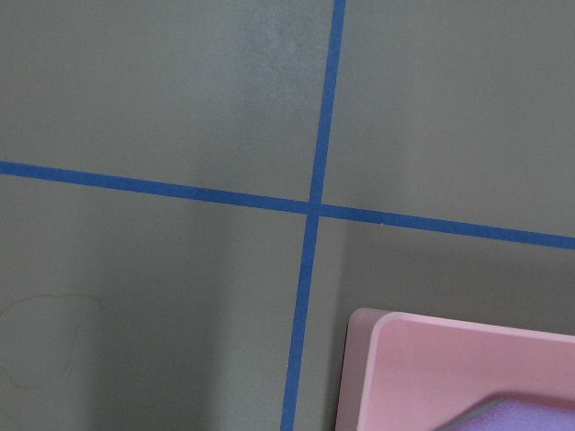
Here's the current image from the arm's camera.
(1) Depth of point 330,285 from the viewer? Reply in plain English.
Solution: The z-distance from the camera to point 330,285 is 338 mm.
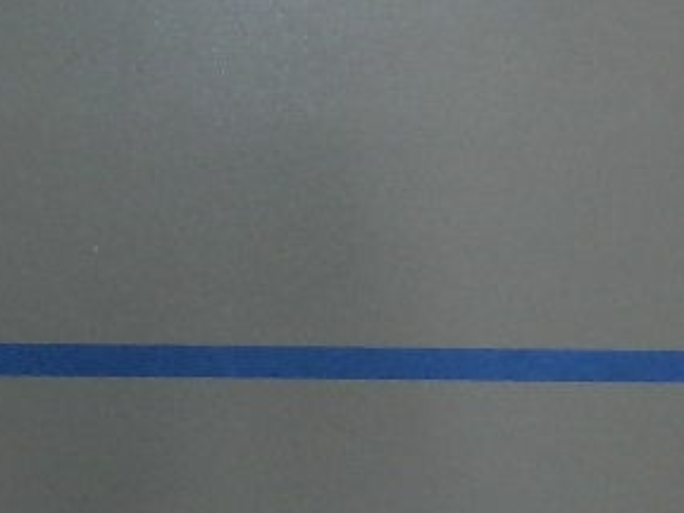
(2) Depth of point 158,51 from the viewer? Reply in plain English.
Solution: The z-distance from the camera to point 158,51 is 360 mm.
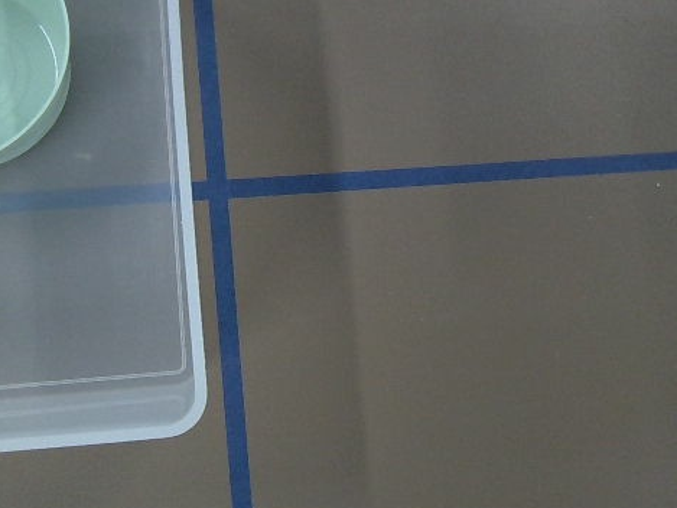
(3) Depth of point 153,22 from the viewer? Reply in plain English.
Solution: The z-distance from the camera to point 153,22 is 351 mm.
